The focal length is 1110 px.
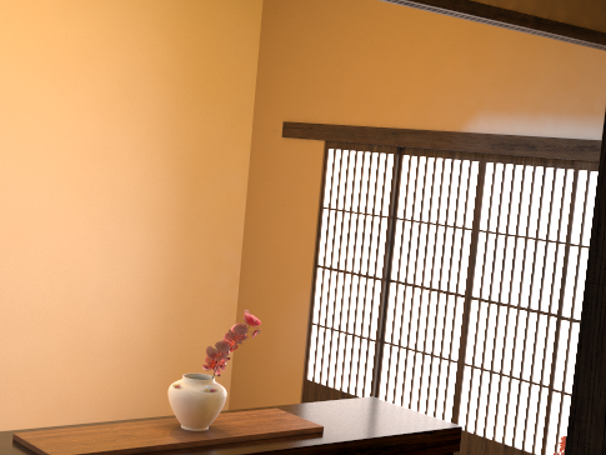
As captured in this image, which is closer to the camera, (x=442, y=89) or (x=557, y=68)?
(x=557, y=68)

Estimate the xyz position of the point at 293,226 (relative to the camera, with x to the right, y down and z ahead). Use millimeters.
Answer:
(-66, -2, 7379)

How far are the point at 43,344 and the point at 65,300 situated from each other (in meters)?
0.31

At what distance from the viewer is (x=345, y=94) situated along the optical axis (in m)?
7.00

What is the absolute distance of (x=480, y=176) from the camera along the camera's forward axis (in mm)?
6165

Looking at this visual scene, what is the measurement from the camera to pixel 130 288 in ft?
23.9

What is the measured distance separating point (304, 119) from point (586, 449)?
6550mm

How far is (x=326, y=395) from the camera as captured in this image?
7076 millimetres

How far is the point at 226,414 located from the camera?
3.79 metres

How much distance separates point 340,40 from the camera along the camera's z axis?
7.05 meters

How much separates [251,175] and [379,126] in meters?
1.32

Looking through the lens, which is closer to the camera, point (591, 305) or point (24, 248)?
point (591, 305)

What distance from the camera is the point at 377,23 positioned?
679 cm

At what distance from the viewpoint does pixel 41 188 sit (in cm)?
682

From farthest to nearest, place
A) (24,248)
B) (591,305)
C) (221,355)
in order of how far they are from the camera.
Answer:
(24,248) > (221,355) > (591,305)

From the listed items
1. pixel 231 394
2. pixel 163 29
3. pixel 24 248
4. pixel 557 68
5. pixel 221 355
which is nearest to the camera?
pixel 221 355

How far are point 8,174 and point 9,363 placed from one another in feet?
3.79

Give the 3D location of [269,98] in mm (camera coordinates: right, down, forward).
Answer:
(-229, -880, 7618)

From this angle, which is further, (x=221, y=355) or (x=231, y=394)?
(x=231, y=394)

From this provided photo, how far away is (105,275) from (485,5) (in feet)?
12.7

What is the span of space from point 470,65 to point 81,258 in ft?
8.90

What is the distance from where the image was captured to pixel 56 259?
22.8 feet

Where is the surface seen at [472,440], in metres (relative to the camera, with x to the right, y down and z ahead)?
(0.95, 1.19, 6.14)
